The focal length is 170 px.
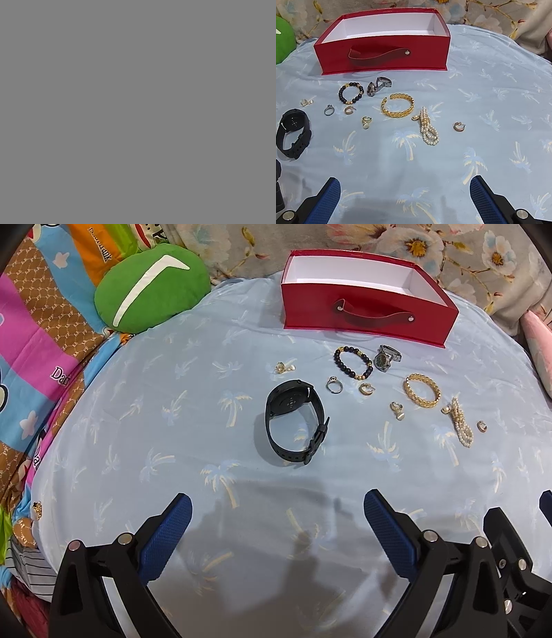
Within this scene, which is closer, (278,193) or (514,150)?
(278,193)

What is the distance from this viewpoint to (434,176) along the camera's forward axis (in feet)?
0.67

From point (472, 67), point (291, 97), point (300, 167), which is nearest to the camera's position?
point (300, 167)

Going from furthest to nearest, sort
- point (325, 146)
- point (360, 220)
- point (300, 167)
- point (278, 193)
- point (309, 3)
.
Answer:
point (309, 3) > point (325, 146) > point (300, 167) > point (360, 220) > point (278, 193)

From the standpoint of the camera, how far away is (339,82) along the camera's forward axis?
363mm

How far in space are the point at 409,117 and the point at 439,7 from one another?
50.7 cm

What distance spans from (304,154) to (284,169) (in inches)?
1.67

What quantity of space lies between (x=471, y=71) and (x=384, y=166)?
336 millimetres

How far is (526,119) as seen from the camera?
0.968 feet

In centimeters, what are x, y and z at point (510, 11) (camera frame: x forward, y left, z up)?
(52.3, -38.9, 41.5)

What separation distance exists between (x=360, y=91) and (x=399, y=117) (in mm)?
113

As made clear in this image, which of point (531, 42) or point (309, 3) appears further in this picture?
point (531, 42)

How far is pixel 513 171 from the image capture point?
0.684 ft

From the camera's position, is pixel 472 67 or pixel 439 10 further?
pixel 439 10

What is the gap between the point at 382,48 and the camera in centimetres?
36.8

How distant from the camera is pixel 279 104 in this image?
12.35 inches

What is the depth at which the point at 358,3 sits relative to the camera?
539 mm

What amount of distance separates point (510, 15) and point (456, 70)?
16.75 inches

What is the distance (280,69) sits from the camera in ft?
1.51

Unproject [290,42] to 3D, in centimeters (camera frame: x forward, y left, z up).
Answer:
(56.7, 53.0, 33.0)

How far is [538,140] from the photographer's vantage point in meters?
0.25

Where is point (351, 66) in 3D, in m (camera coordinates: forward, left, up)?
(0.401, 0.154, 0.117)

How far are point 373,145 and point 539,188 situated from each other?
257 millimetres
